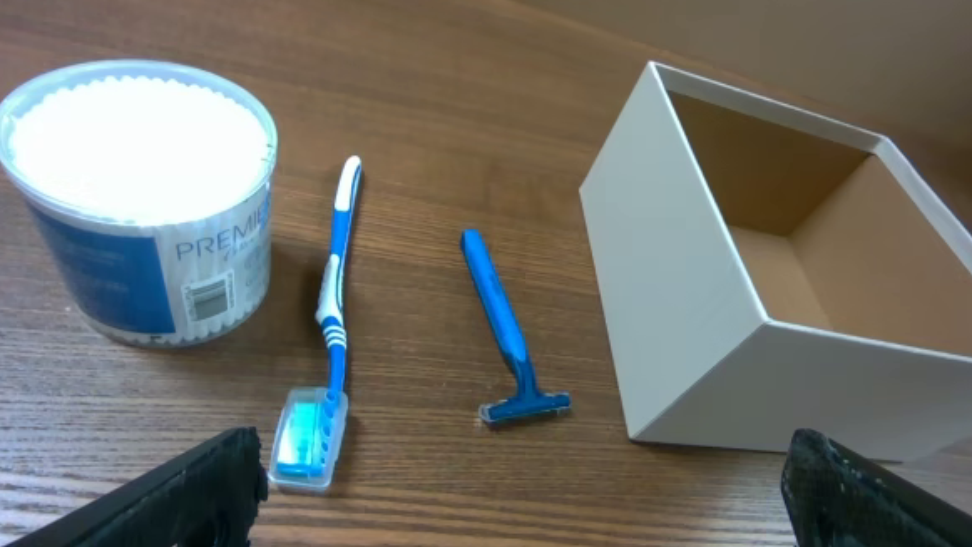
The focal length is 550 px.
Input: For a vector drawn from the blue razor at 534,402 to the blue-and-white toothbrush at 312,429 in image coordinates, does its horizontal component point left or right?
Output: left
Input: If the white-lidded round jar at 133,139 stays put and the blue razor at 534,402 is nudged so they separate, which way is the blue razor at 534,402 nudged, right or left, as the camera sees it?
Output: right
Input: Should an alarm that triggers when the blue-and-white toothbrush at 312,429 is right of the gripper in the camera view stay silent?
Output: yes
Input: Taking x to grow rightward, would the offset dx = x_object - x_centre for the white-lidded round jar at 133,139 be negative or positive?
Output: negative
